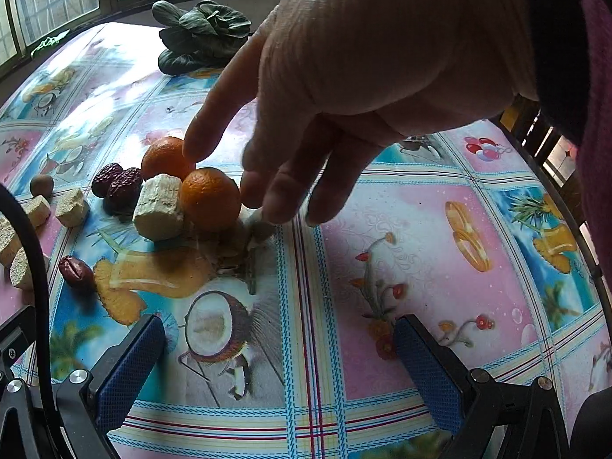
> Judging by the image, how wide do you think the orange at [211, 204] is? Roughly is fine.
About 3 centimeters
> How far off is the orange at [211, 204] from the chunk at [158, 218]? Roughly is fine.
About 3 centimeters
> Camera distance of the orange at [211, 204]? Roughly is fine.
About 12 centimeters
> Work out how far the chunk at [158, 218] is from the camera's viewpoint. Roughly is fine.
About 12 centimeters
